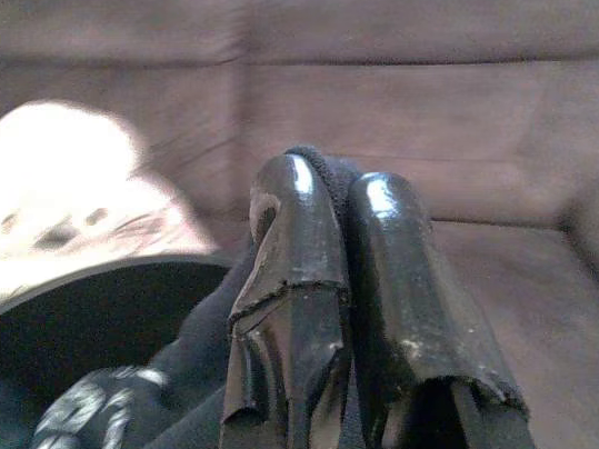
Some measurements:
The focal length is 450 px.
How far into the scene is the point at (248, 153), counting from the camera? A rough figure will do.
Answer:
approximately 89 centimetres
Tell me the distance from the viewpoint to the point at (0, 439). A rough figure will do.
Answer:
approximately 23 centimetres
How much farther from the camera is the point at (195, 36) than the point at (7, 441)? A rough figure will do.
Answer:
approximately 64 centimetres
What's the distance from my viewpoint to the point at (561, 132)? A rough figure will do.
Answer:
approximately 79 centimetres
